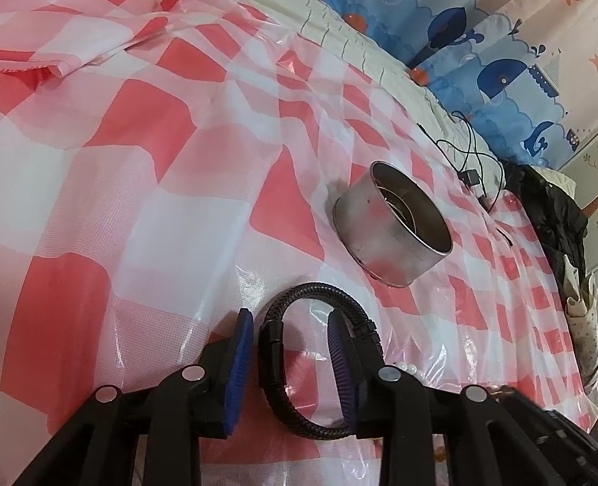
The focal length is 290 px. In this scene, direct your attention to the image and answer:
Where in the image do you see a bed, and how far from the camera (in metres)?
(334, 21), 0.629 metres

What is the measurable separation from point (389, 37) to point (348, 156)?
2.802 feet

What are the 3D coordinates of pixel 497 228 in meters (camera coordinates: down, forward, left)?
(-0.032, 0.551, -0.444)

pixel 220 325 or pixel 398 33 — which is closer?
pixel 220 325

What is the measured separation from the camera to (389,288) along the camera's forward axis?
0.728 ft

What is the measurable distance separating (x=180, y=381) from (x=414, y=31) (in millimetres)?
1102

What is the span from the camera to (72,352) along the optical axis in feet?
0.225

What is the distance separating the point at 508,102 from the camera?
800mm

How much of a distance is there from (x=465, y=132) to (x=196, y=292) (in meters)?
0.964

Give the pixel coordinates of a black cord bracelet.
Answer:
(272, 362)

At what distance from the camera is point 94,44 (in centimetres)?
12.0

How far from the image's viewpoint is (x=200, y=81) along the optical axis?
18.0 cm

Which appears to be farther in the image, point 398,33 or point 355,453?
point 398,33

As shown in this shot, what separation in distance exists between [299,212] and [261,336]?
0.083 m

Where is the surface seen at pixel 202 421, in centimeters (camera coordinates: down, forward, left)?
(4.6, 6.2, 2.4)

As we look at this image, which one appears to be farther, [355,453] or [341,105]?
[341,105]

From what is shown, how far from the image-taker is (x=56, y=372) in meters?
0.062

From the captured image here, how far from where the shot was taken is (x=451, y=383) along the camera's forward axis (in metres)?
0.192

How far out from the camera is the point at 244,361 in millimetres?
93

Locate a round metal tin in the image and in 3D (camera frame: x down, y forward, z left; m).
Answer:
(390, 229), at (-0.009, 0.197, -0.063)

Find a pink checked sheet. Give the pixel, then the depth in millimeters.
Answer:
[98, 147], 104 millimeters
